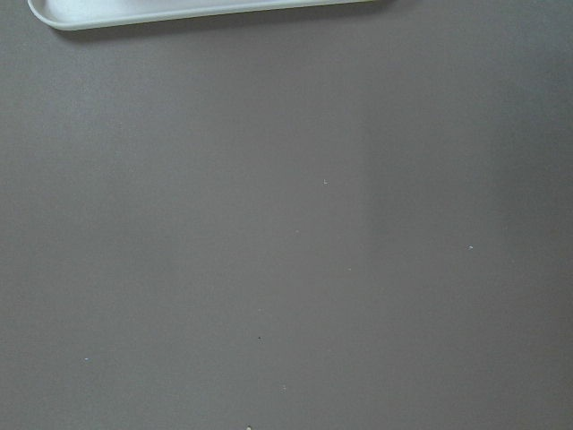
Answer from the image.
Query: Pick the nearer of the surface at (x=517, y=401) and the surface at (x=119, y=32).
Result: surface at (x=517, y=401)
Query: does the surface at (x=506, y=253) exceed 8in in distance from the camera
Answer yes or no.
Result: Yes.
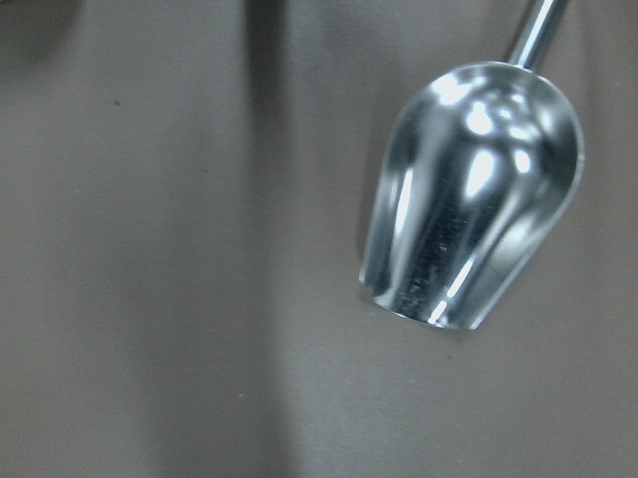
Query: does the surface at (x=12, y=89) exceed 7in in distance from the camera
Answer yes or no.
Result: Yes.
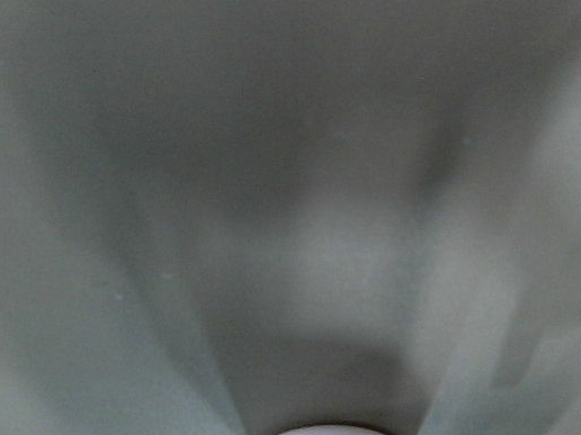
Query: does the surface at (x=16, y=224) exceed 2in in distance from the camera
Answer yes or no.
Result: Yes.
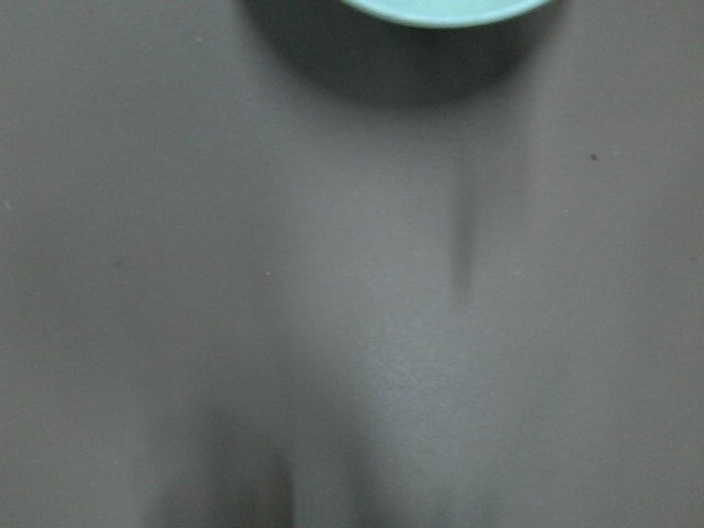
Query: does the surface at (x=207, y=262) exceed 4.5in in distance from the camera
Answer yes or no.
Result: Yes.
